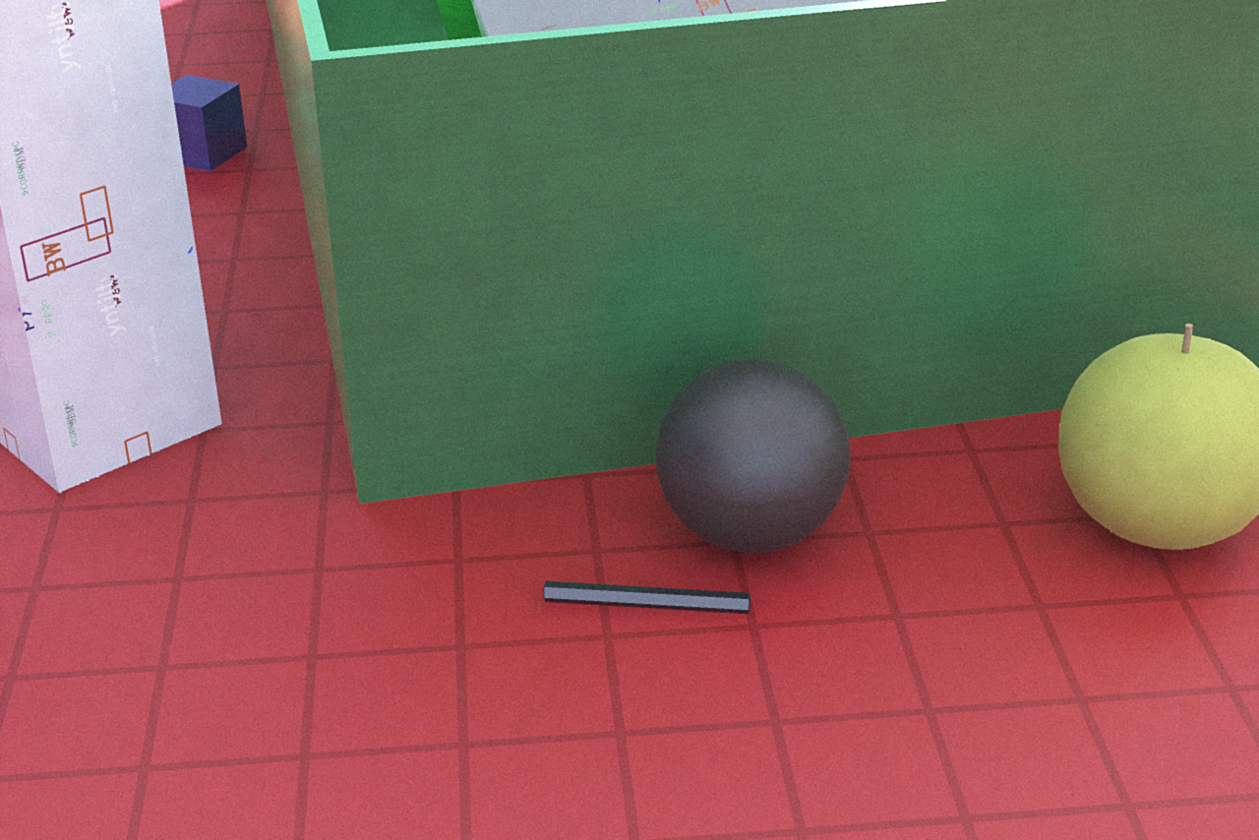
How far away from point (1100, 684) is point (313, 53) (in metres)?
0.320

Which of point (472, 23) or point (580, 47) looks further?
point (472, 23)

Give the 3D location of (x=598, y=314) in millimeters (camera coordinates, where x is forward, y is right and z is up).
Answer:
(694, -11, 37)

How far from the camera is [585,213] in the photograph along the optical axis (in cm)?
67.2

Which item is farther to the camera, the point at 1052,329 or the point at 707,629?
the point at 1052,329

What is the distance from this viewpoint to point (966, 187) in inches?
27.55

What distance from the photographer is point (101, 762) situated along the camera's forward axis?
23.49 inches

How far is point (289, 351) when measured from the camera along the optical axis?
2.653 feet

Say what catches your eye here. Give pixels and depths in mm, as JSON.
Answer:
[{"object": "block", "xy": [209, 121], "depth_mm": 951}]

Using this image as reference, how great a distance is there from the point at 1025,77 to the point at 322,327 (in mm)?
313

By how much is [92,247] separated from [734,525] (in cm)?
24.6

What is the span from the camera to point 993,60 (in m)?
0.676

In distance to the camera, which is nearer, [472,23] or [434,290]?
[434,290]

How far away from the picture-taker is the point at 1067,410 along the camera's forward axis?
672 millimetres

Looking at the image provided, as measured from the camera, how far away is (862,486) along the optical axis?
0.717 meters

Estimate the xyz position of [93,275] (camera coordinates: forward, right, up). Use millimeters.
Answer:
(695, -189, 51)

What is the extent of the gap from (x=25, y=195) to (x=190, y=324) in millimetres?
88

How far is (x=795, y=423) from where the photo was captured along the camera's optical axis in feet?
2.117
